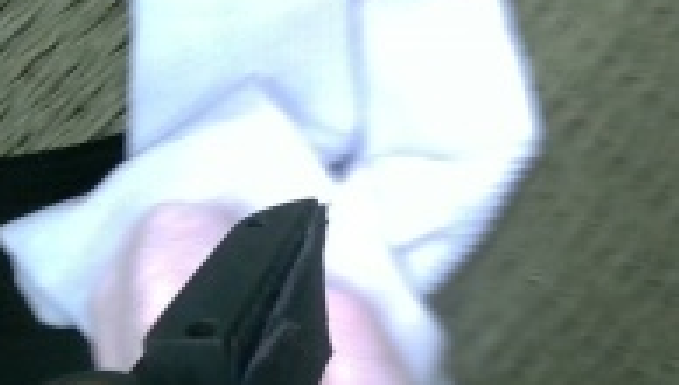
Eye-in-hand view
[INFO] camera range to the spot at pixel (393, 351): 0.199 m
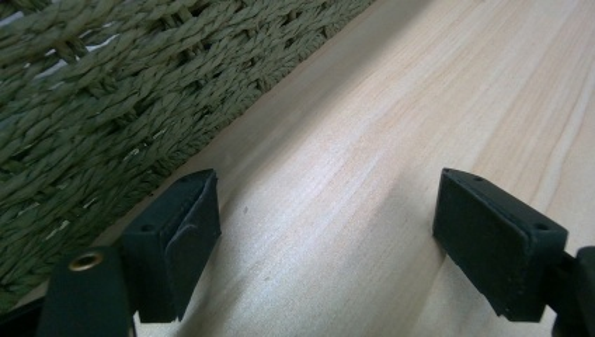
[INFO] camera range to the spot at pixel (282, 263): 0.100 m
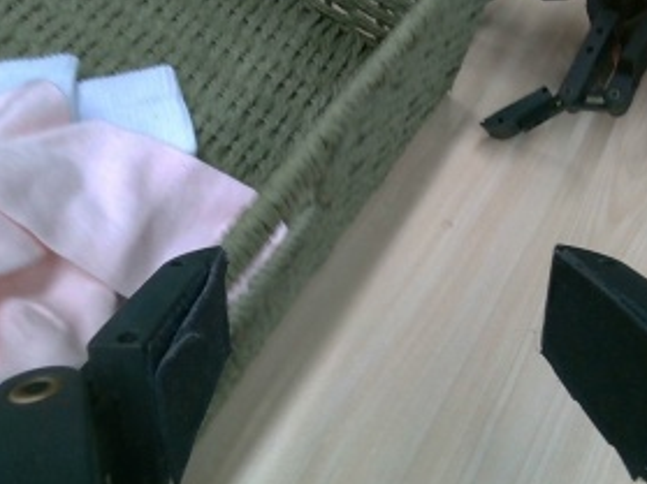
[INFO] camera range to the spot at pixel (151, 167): 0.235 m
